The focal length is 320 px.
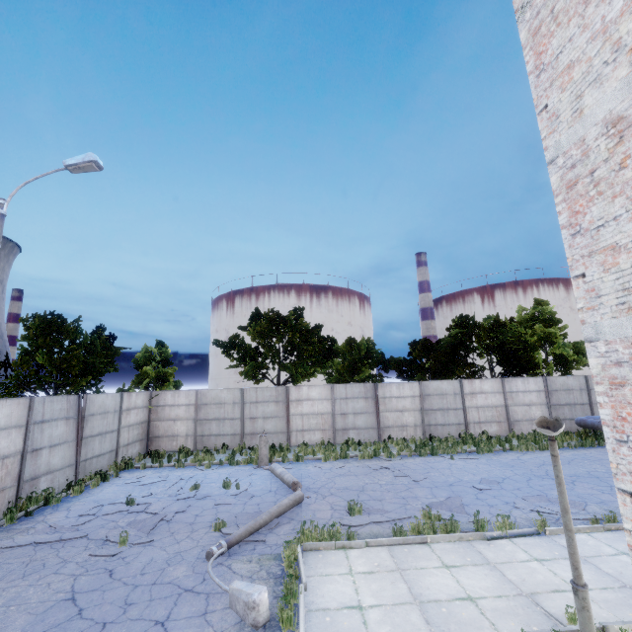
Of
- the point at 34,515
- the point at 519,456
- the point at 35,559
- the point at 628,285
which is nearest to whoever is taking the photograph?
the point at 628,285

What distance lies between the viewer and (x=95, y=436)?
1458 cm

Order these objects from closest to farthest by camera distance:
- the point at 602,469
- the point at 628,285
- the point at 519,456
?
the point at 628,285
the point at 602,469
the point at 519,456

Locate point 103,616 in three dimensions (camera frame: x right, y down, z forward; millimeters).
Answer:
(-3743, 5289, 5559)

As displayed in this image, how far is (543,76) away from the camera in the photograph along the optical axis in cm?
628

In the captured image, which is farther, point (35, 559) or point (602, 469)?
point (602, 469)

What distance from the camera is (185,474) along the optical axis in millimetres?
14461

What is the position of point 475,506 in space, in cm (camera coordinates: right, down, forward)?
(491, 586, 973)

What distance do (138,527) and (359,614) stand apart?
22.7ft

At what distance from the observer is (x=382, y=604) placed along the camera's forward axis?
560 cm

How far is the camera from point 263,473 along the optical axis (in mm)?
14156

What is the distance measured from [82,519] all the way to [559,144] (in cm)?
1557

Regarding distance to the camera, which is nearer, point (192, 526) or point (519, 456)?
point (192, 526)

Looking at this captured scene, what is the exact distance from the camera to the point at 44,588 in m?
6.43

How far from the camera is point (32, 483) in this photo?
11.2 metres

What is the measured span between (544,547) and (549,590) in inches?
68.6

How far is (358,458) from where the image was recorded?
631 inches

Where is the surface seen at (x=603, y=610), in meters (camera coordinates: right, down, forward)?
(4.74, 4.85, 5.20)

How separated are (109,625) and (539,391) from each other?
968 inches

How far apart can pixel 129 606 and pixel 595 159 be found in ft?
37.1

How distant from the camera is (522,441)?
59.1 ft

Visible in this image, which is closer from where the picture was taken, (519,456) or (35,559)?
(35,559)

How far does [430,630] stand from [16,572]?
28.7 feet
